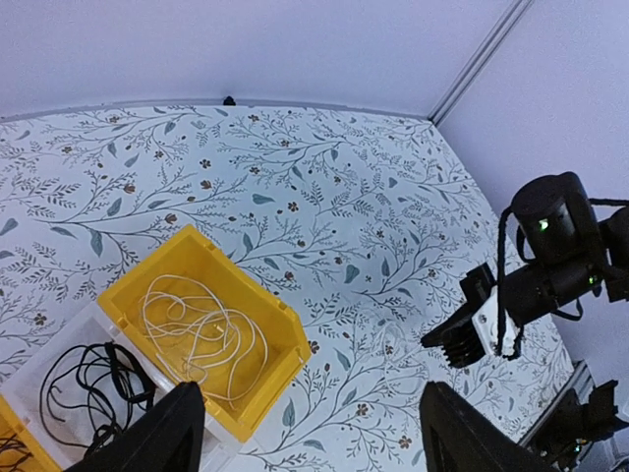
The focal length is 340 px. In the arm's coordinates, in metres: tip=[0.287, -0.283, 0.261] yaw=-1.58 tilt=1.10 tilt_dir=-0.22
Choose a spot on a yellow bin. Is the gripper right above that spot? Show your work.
Yellow bin: pixel (189, 255)
Going straight down, the gripper lands at: (224, 419)
Offset right in the picture ≈ -0.050 m
Offset up in the picture ≈ 0.154 m
Picture right, in the arm's axes = (cos(yaw), sin(yaw)) = (cos(-1.58), sin(-1.58)) = (-0.009, -1.000)
Picture up, in the arm's axes = (-sin(yaw), cos(yaw)) = (1.000, -0.009)
Move = offset right · picture right + offset up · picture up = -0.050 · (-0.009, -1.000) + 0.154 · (1.000, -0.009) = (0.154, 0.049) m
Target = tip + move = (0.287, -0.283) + (0.154, 0.049) = (0.441, -0.234) m
Distance to move = √(0.154² + 0.049²) = 0.162 m
Lined up (within 0.02 m)? 0.162 ≥ 0.02, so no
